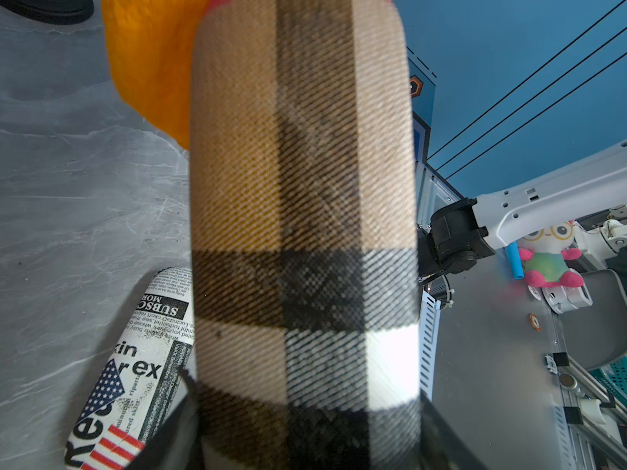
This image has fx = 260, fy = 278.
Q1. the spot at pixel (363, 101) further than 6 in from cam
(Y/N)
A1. N

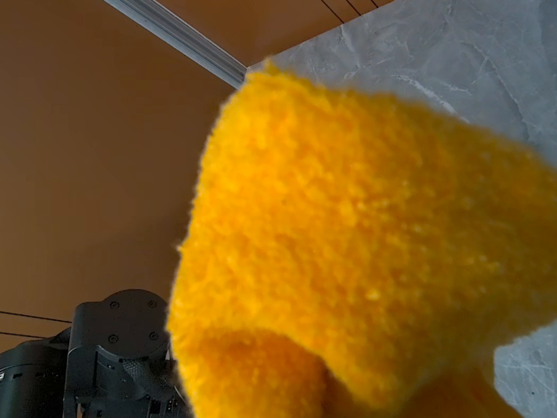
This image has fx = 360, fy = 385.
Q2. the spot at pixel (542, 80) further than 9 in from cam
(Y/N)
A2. Y

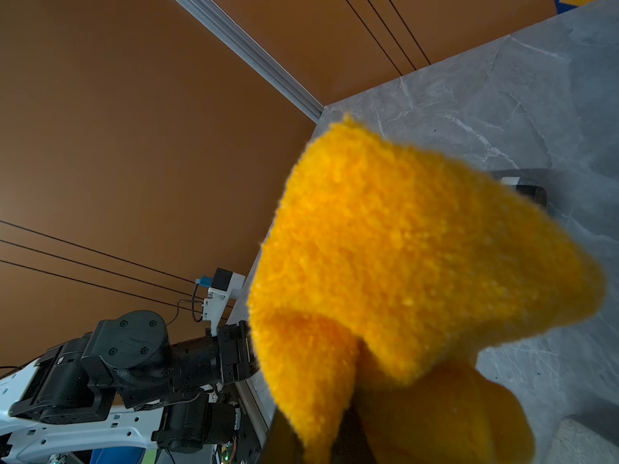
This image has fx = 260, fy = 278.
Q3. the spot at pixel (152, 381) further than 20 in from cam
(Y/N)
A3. N

